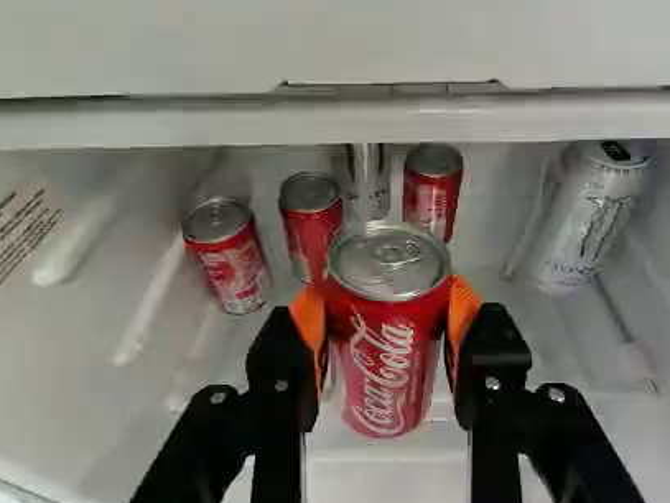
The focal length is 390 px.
What is the depth value of the red drink can located at column 387, row 365? approx. 18.2cm
Is the white can located at column 591, row 216 nearer to the point the photo was taken from than pixel column 148, row 112? Yes or no? no
Depth of pixel column 287, row 438 from the viewer? approx. 11.5cm
Can you tell how far pixel column 132, row 36 is from the camera? approx. 12.6cm
For this image, determine the depth of the silver can located at column 366, row 179. approx. 36.4cm
